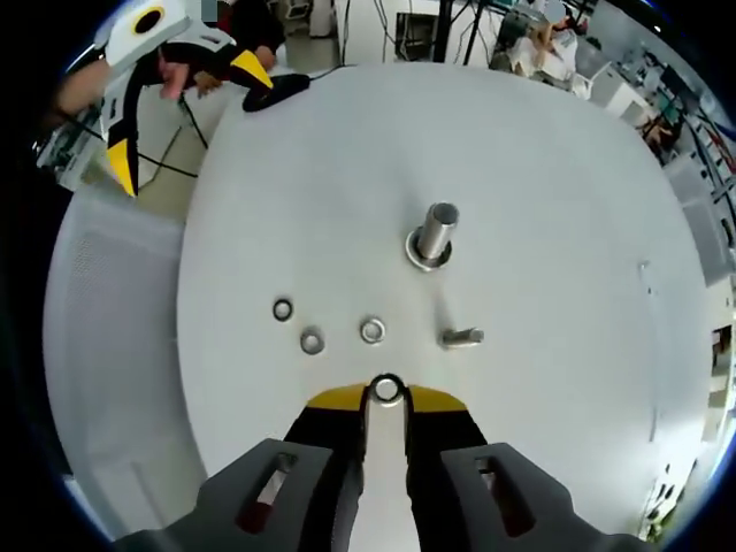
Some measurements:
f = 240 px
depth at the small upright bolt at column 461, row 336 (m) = 0.134
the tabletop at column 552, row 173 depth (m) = 0.228
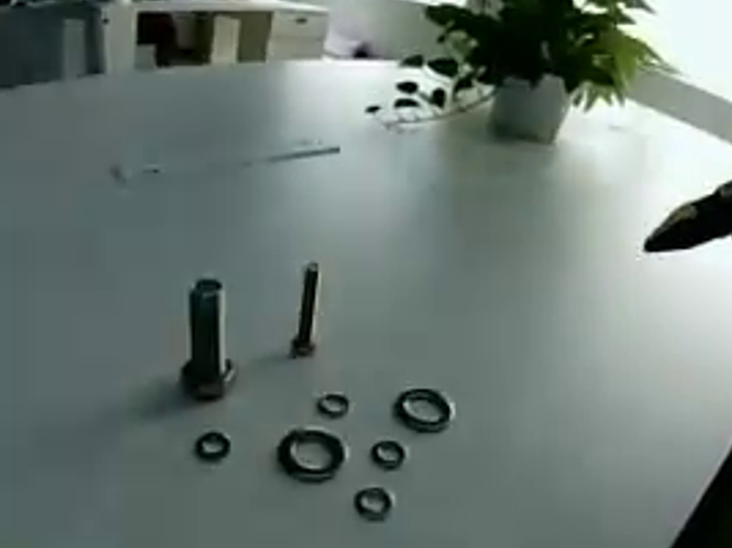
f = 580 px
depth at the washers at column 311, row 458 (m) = 0.281
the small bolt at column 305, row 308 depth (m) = 0.360
